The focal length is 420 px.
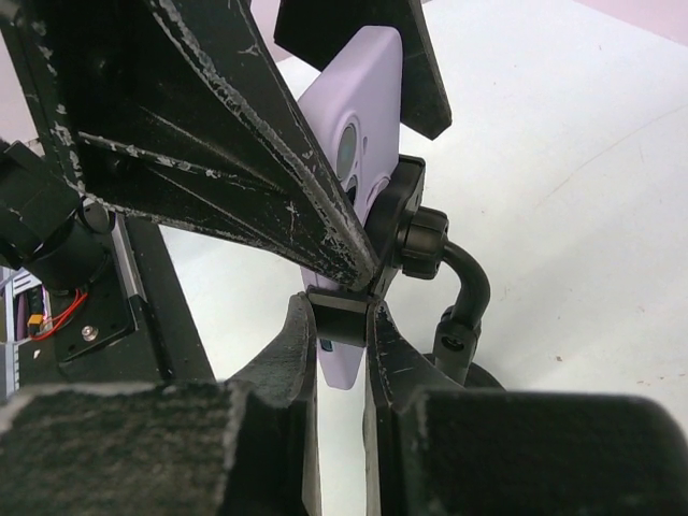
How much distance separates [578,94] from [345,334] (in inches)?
20.81

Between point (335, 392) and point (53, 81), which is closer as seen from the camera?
point (53, 81)

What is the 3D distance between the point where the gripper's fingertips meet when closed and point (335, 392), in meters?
0.21

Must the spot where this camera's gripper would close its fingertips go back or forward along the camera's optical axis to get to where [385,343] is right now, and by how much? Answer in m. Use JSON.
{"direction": "back", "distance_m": 0.049}

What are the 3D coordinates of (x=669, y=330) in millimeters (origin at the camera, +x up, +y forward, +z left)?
(-55, 331, -255)

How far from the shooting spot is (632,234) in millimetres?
388

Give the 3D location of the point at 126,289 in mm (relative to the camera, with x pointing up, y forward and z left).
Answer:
(-29, 420, 224)

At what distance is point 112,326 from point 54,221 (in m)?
0.10

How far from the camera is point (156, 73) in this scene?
0.305 ft

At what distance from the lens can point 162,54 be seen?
89mm

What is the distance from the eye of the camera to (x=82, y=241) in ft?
1.30

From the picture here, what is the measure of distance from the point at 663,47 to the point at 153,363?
0.72 meters

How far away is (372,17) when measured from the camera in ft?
0.48

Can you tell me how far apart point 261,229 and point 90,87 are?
0.05 m

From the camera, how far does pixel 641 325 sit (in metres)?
0.34

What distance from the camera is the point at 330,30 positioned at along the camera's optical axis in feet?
0.51

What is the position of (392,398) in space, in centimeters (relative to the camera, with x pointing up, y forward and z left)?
(-2.2, 6.6, -0.7)

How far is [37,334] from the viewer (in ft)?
1.31

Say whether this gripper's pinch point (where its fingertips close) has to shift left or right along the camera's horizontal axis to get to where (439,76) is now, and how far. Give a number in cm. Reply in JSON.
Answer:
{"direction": "right", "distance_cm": 3.5}

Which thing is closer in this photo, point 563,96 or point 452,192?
point 452,192

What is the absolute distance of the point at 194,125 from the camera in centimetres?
10.0

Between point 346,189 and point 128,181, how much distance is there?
62mm

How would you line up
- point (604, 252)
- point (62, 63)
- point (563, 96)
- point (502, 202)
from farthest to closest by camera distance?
1. point (563, 96)
2. point (502, 202)
3. point (604, 252)
4. point (62, 63)

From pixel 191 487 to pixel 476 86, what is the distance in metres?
0.61

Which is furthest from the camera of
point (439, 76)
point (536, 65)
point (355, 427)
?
point (536, 65)

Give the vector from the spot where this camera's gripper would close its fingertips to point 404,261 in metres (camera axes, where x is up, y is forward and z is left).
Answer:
(0.017, 0.017, -0.023)
